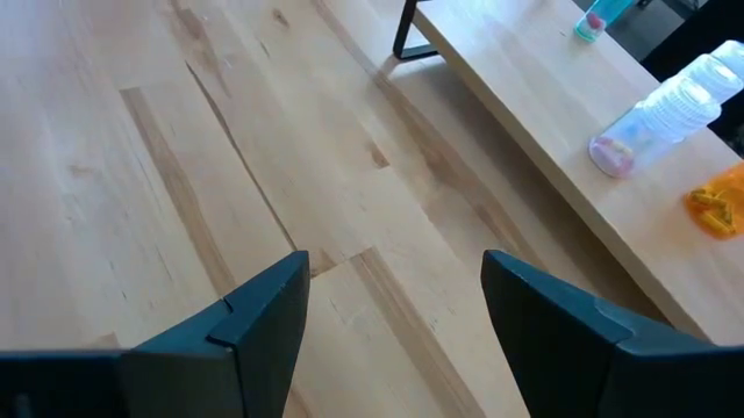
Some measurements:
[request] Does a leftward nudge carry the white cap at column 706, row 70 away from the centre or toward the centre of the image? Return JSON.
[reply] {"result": "toward the centre"}
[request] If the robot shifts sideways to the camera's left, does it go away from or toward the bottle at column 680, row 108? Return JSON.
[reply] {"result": "away from"}
